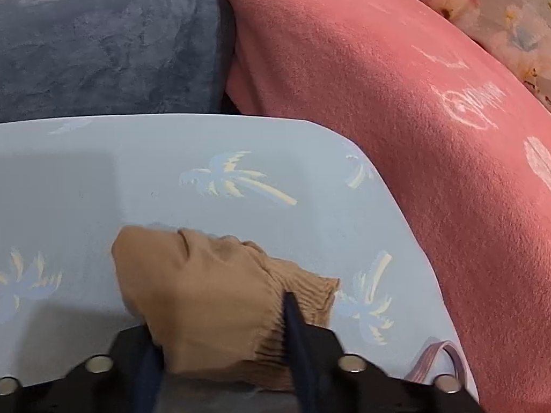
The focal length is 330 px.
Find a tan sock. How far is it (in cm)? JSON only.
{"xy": [207, 296], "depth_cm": 9.2}
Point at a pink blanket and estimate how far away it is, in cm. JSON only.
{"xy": [388, 47], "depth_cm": 25.0}
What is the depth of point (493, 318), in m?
0.221
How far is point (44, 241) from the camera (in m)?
0.124
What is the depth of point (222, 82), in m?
0.468
